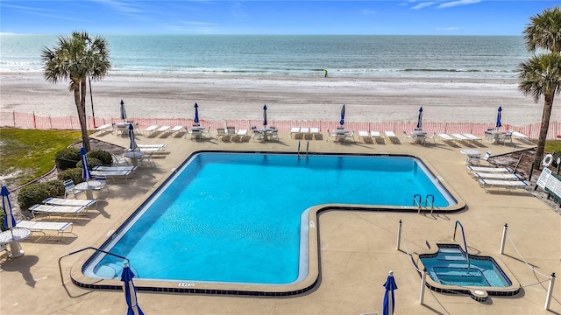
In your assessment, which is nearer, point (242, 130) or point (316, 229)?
point (316, 229)

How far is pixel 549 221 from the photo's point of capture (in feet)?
46.4

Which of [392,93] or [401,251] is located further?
[392,93]

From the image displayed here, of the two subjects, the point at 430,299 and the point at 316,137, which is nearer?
the point at 430,299

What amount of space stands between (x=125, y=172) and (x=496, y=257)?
14.5m

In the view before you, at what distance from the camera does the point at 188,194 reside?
17.2 m

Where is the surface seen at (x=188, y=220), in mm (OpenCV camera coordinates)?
(-3406, 2363, 14852)

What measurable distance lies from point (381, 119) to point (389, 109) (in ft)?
15.4

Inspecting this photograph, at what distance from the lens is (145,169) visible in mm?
19312

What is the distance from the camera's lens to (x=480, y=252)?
1208cm

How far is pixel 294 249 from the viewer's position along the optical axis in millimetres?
12820

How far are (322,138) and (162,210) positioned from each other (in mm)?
12548

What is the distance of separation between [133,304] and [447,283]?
8.18 m

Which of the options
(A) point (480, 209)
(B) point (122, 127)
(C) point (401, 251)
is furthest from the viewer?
(B) point (122, 127)

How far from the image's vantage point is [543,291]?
33.4ft

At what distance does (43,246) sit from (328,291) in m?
8.76

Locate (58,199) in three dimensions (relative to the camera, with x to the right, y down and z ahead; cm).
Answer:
(-817, 153, 1468)

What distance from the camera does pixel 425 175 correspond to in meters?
19.5

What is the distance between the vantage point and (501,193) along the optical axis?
16656mm

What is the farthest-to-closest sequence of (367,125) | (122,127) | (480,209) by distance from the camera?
(367,125) → (122,127) → (480,209)

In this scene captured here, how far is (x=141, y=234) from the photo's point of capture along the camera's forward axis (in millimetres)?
13703

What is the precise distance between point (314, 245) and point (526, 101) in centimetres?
4033

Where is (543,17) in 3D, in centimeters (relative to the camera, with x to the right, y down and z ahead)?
(1287, -690, 1958)
